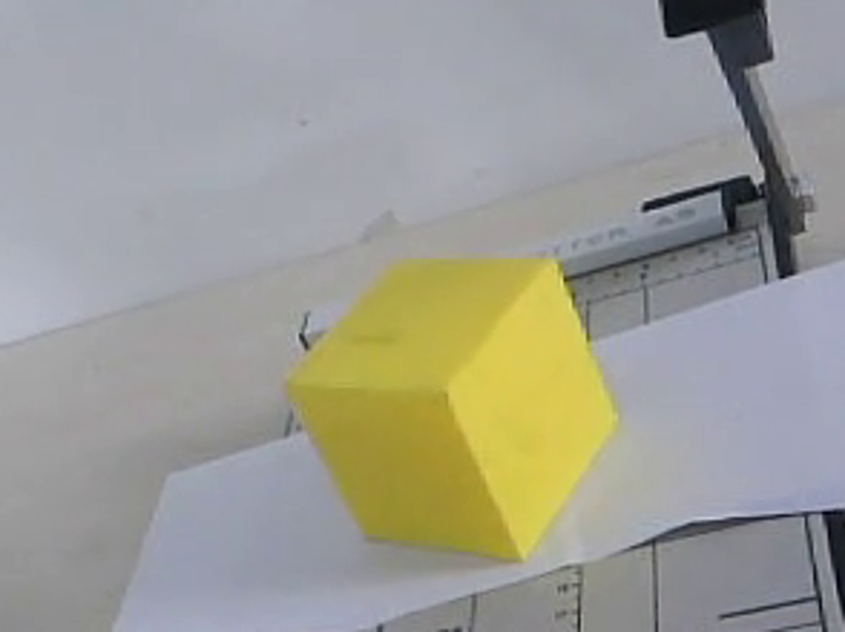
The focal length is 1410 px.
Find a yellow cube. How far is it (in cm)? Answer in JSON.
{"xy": [452, 400], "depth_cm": 35.6}
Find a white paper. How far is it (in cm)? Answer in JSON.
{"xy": [788, 397], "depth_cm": 39.6}
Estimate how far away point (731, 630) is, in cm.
33.5
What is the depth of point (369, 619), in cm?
39.0
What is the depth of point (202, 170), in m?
0.68
